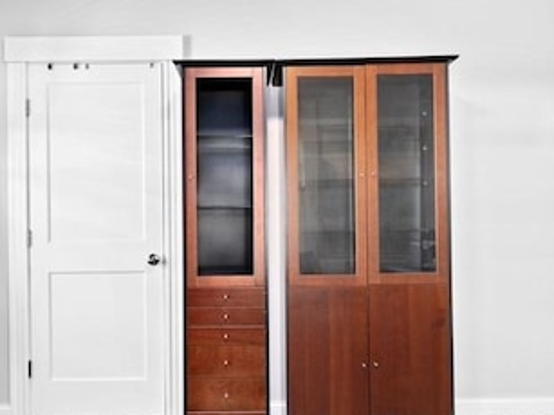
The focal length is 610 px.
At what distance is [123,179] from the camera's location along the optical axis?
3.60 m

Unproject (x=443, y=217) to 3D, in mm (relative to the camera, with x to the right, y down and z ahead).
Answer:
(841, 52, 3186)

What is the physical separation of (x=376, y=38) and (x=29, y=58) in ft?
6.71

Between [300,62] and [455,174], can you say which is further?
[455,174]

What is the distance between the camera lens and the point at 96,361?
358 centimetres

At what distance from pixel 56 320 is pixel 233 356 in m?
1.18

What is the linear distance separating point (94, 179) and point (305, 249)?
1348 mm

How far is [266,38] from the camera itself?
3.67 m

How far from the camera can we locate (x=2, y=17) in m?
3.59

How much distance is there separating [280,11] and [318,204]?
1.25 metres

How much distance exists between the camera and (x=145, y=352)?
11.8 ft

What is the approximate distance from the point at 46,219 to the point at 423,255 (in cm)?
216

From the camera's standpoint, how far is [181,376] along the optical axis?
141 inches

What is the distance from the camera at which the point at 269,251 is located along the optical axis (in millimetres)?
3640

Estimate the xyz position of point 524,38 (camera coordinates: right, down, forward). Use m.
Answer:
(1.45, -1.00, 3.74)

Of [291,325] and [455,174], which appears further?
[455,174]

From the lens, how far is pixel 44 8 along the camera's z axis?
3.61 m

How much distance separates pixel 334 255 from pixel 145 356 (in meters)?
1.31

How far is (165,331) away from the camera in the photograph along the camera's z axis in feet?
11.8

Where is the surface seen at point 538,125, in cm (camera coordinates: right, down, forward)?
(153, -48, 372)
